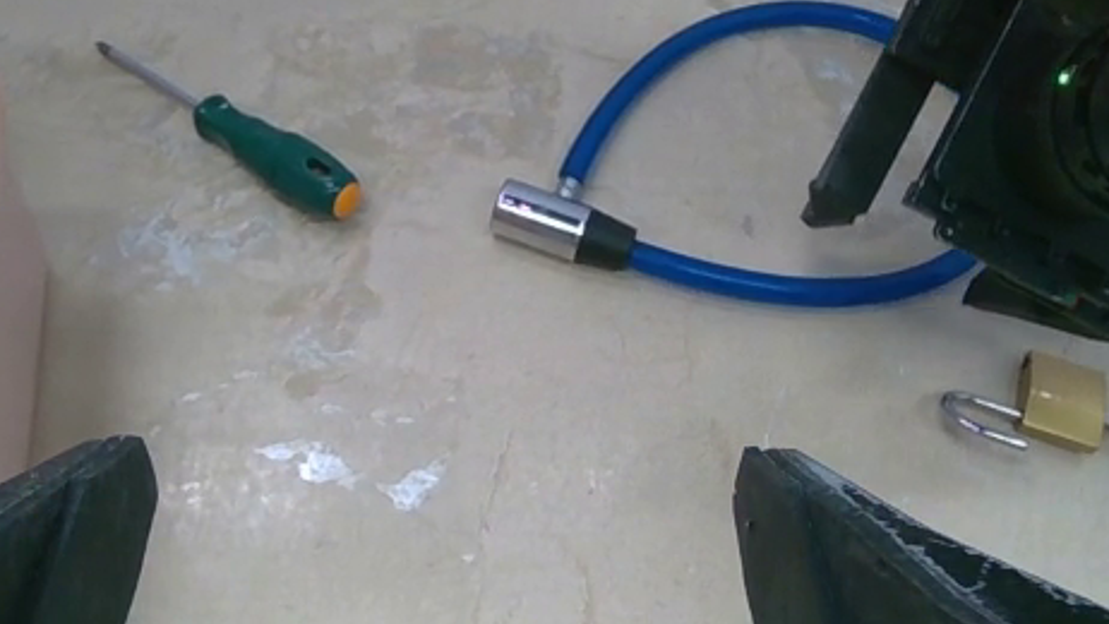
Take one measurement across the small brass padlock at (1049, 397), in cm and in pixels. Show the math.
True size ≈ 3.7 cm
Endpoints: (1047, 443), (1051, 357)
Size in pixels = √((1051 - 1047)² + (443 - 357)²) = 86 px
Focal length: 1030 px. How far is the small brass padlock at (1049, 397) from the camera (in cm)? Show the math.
Distance = focal length · true size / size in pixels = 1030 · 3.7 / 86 = 44.3 cm
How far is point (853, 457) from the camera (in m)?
0.41
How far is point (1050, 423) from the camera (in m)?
0.41
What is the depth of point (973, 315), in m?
0.45
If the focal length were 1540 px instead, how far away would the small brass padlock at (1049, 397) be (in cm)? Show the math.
Distance = focal length · true size / size in pixels = 1540 · 3.7 / 86 = 66.3 cm
